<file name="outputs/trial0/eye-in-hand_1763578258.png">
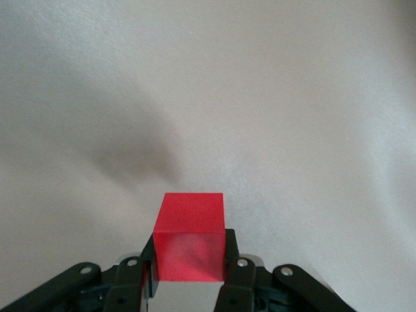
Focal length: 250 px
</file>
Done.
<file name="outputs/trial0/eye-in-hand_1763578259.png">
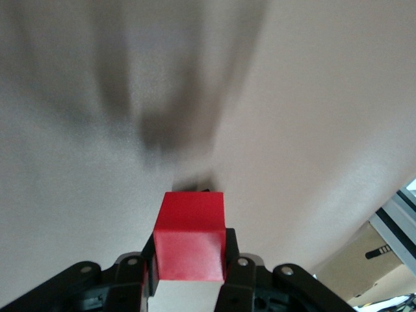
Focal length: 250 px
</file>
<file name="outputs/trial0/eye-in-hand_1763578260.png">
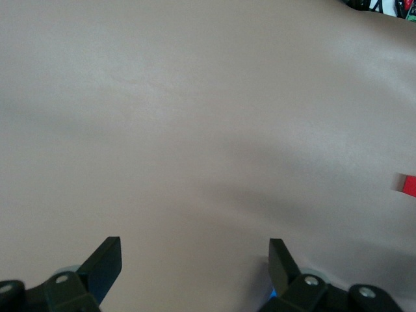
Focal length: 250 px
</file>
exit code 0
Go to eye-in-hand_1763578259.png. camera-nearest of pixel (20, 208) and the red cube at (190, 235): the red cube at (190, 235)
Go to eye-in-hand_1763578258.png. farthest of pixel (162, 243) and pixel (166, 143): pixel (166, 143)
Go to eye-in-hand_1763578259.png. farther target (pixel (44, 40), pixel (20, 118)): pixel (20, 118)
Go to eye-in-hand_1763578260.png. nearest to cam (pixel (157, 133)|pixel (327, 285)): pixel (327, 285)
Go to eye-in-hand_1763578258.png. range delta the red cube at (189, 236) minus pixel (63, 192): -74 millimetres
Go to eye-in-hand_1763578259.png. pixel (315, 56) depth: 142 millimetres
